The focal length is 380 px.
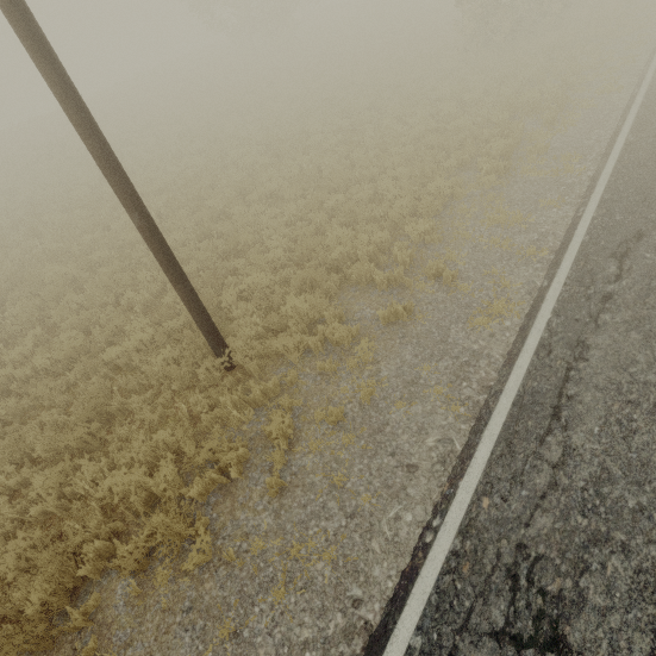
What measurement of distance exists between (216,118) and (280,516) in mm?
22114

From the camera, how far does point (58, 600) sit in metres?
4.91

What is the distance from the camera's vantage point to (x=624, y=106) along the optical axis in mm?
11469

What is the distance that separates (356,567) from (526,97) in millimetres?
15180

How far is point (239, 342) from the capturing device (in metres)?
7.26

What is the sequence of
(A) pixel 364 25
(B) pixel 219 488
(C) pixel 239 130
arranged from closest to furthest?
(B) pixel 219 488 < (C) pixel 239 130 < (A) pixel 364 25

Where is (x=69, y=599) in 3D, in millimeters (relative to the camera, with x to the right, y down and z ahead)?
(-3426, 3583, 5067)

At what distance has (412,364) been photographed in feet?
21.3

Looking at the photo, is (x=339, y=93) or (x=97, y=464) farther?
(x=339, y=93)

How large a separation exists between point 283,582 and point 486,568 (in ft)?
7.57

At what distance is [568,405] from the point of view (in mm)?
5262

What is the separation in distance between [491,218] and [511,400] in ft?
16.6

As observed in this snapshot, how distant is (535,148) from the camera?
10.5m

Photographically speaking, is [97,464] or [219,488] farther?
[97,464]

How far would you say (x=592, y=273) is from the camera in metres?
6.86

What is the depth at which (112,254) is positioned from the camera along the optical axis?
37.4ft

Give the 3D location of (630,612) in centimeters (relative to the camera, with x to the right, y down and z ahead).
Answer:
(281, 264, 373)

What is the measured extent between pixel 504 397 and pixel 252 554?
402 cm

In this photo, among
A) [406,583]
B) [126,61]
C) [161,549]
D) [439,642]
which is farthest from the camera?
[126,61]

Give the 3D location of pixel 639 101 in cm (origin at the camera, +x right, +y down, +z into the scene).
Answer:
(912, -665, 1122)

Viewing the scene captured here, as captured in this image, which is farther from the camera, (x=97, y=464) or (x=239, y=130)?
(x=239, y=130)

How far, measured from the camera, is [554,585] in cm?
399
